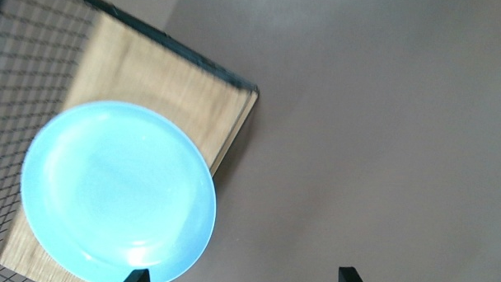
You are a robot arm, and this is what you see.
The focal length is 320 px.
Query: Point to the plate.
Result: [120, 193]
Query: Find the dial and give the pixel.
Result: I don't see the dial anywhere in the frame.
